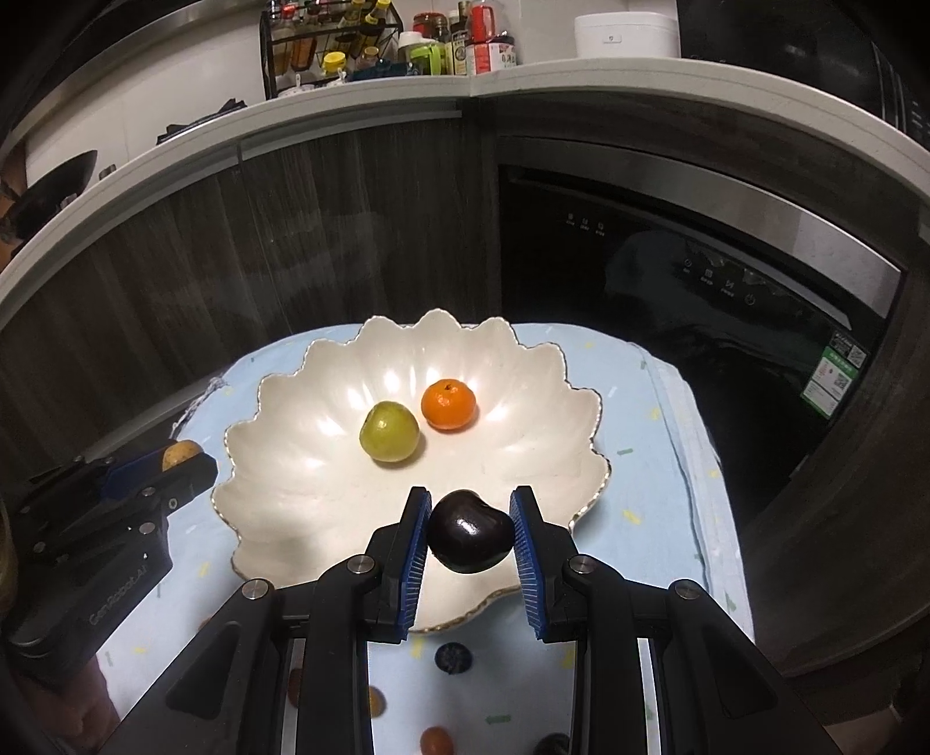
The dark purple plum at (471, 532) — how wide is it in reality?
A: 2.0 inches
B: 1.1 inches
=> B
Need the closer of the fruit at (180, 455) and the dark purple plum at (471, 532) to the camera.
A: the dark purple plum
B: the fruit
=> A
